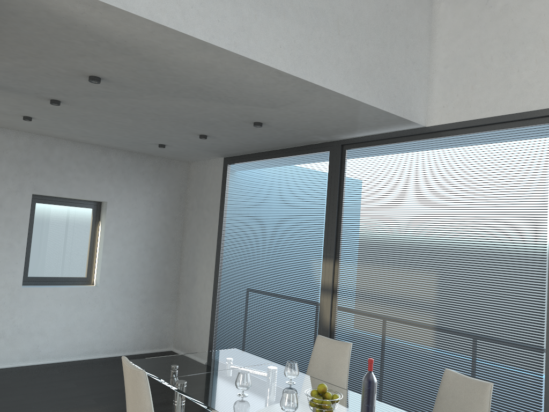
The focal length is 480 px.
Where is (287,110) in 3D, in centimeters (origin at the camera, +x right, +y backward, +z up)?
(11, -382, 77)

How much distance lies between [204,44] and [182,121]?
189cm

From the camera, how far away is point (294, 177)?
5.22 metres

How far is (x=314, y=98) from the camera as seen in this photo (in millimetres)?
3475

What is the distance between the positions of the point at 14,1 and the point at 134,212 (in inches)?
170

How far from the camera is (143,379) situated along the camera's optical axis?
7.67ft

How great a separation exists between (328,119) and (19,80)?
7.90 ft

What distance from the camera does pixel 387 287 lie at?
4141 mm

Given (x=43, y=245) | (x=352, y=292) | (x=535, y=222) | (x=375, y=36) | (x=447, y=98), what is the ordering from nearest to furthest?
(x=535, y=222) → (x=375, y=36) → (x=447, y=98) → (x=352, y=292) → (x=43, y=245)

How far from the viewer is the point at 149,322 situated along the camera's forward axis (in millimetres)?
6552

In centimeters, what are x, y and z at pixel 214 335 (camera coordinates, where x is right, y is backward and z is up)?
(-77, -603, -164)

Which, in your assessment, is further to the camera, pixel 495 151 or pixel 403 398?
pixel 403 398

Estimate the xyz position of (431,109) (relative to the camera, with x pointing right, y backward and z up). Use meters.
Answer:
(1.32, -4.00, 0.81)

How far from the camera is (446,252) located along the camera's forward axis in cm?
378

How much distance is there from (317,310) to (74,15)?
3411 millimetres

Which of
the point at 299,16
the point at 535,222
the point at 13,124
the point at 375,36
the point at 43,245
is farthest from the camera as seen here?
the point at 43,245

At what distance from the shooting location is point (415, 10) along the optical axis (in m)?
3.92

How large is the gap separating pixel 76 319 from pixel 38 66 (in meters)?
3.69

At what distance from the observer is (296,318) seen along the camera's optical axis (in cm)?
498

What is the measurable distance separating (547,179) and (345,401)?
2.01 meters

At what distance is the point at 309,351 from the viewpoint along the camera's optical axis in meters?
4.77

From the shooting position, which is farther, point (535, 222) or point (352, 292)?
point (352, 292)

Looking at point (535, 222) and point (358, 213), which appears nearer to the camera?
point (535, 222)
